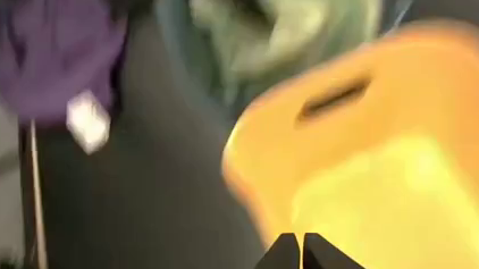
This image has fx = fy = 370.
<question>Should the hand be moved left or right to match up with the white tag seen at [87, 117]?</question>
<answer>left</answer>
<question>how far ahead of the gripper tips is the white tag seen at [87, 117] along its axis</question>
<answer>0.36 m</answer>
